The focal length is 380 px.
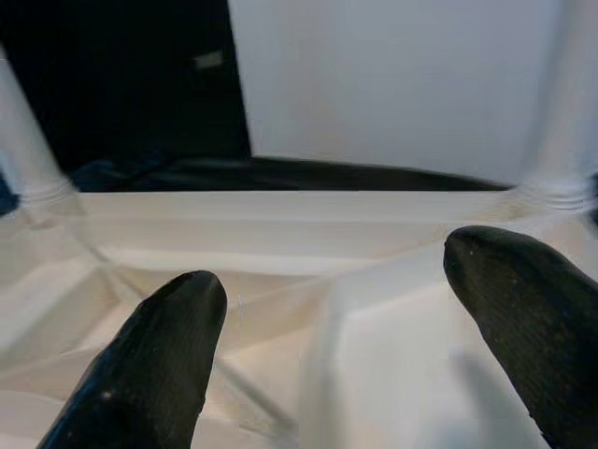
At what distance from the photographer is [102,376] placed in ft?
0.201

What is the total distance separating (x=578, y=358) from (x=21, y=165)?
1.671 ft

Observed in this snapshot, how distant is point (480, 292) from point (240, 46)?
511mm

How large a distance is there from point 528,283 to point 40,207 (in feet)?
1.470

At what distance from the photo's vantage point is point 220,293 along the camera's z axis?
0.100 meters

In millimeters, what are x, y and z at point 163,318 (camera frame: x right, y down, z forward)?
(-27, 19, 73)

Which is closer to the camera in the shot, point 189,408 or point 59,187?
point 189,408

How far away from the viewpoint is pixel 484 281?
0.083m

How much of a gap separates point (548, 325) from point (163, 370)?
68 millimetres

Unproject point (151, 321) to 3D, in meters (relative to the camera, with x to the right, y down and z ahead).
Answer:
(-0.028, 0.019, 0.072)

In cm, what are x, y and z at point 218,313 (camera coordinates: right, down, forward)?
(-2.1, 2.4, 9.6)

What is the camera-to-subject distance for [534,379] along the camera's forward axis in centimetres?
6.9

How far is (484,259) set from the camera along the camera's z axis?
0.084m

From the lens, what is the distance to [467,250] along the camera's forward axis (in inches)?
3.58

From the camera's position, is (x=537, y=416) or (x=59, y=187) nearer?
(x=537, y=416)

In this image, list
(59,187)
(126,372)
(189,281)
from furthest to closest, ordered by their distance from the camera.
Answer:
(59,187), (189,281), (126,372)

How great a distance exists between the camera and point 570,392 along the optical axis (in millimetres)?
62

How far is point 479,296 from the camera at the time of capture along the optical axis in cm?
8.6

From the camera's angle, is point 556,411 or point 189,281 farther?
point 189,281

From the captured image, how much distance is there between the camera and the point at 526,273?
7.1cm

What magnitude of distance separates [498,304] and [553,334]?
14 mm

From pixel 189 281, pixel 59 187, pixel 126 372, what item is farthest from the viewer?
pixel 59 187
